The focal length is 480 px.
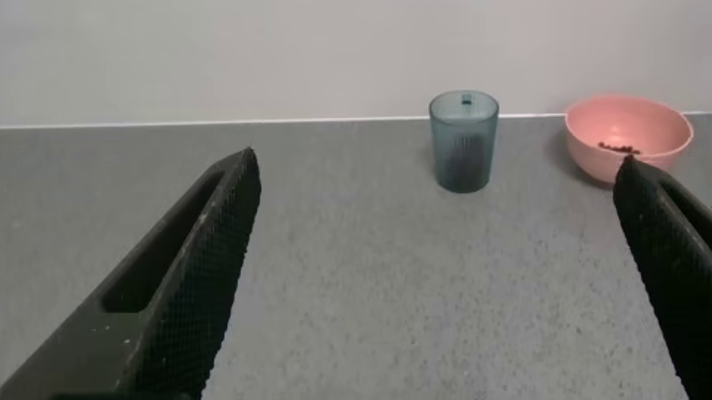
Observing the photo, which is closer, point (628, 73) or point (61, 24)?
point (628, 73)

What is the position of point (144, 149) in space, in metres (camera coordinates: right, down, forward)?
(-0.342, -0.083, 0.802)

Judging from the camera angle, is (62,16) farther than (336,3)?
Yes

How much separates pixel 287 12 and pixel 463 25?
0.260 m

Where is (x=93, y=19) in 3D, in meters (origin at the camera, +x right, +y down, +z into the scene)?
(-0.409, -0.283, 0.770)

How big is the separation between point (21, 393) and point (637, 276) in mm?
526

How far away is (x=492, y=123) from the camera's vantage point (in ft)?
1.816

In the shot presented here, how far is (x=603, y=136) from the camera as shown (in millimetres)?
622

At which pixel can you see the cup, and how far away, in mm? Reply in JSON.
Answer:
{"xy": [463, 140], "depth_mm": 561}

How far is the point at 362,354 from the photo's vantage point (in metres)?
0.450

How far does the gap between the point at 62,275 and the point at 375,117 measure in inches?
18.98

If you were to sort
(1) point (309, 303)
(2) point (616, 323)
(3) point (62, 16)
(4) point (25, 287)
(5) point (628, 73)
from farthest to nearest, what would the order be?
(3) point (62, 16) → (5) point (628, 73) → (4) point (25, 287) → (1) point (309, 303) → (2) point (616, 323)

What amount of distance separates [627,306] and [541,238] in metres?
0.117

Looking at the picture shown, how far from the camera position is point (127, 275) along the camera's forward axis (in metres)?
0.085

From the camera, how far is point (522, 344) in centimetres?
43.3

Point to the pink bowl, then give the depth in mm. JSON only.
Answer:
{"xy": [628, 136], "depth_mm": 611}

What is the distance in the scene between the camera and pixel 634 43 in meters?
0.643

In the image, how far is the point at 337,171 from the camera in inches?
26.99

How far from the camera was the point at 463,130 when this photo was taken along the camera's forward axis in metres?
0.551
